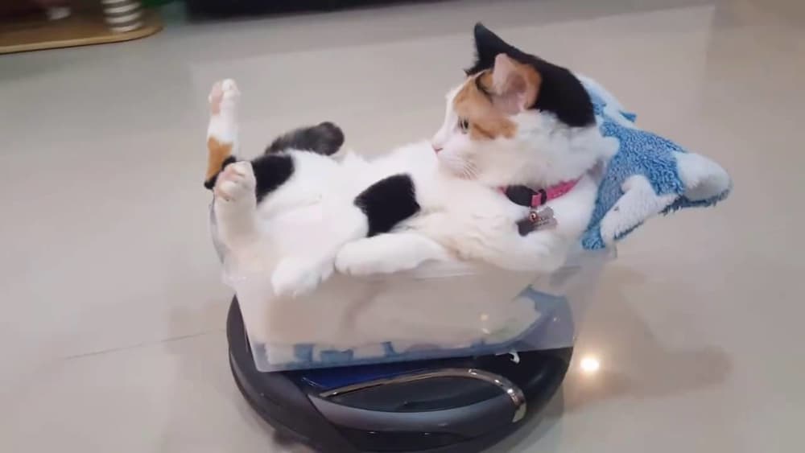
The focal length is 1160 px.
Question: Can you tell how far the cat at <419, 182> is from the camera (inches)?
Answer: Along the camera's viewing axis, the cat at <419, 182> is 44 in out.

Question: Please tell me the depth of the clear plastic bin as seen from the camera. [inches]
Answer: From where the picture was taken, the clear plastic bin is about 44 in away.

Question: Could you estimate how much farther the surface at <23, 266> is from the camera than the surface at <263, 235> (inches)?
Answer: The surface at <23, 266> is more remote from the camera than the surface at <263, 235> by 15 in.

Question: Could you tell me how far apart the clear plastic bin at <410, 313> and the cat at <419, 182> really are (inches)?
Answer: A string stretched from the clear plastic bin at <410, 313> to the cat at <419, 182> would measure 5 in.

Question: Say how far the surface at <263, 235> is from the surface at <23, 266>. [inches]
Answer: distance from the surface at <263, 235> to the surface at <23, 266> is roughly 20 in

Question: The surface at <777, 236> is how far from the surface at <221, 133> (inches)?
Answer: distance from the surface at <221, 133> to the surface at <777, 236> is roughly 29 in

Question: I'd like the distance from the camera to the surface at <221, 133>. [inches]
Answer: The distance from the camera to the surface at <221, 133> is 46 in.

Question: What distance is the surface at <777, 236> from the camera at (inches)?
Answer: The camera sees the surface at <777, 236> at a depth of 58 in.

